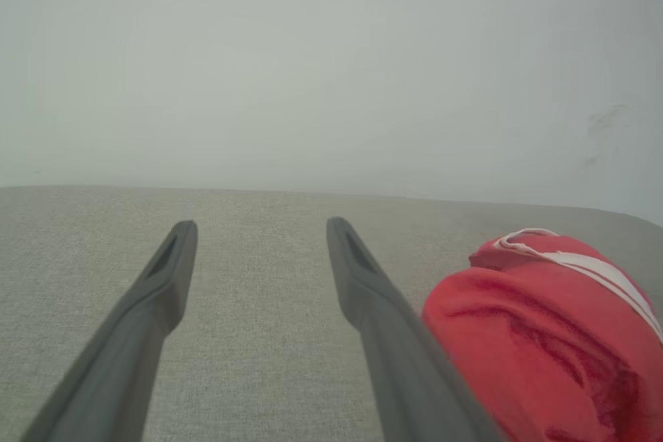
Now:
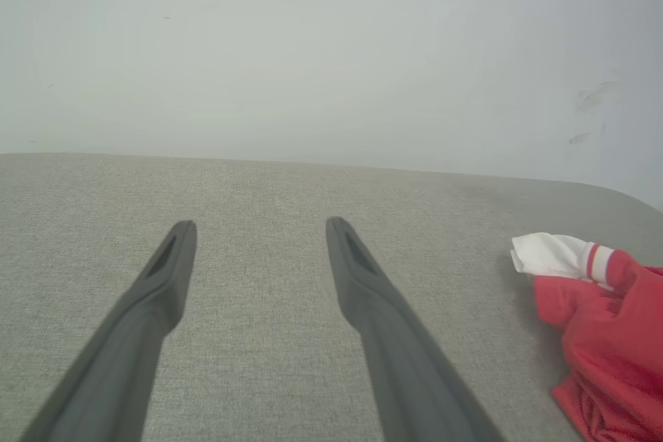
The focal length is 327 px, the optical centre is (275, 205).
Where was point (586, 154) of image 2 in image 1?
[600, 177]
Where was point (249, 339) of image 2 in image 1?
[262, 400]
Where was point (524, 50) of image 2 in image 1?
[533, 75]
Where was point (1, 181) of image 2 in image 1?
[4, 217]
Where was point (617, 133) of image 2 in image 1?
[630, 155]
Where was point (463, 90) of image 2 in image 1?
[472, 116]
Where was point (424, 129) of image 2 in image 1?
[433, 154]
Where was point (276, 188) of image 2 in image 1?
[286, 223]
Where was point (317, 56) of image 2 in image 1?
[324, 85]
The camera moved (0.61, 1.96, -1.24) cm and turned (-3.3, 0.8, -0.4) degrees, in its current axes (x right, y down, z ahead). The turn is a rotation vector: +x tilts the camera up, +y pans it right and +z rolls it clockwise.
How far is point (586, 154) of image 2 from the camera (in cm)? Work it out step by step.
In image 1: (600, 177)
Lens distortion: too large to triangulate
Depth by eye: about 71.4 cm
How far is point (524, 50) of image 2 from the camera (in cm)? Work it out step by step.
In image 1: (533, 75)
Lens distortion: too large to triangulate
Depth by eye: about 58.3 cm
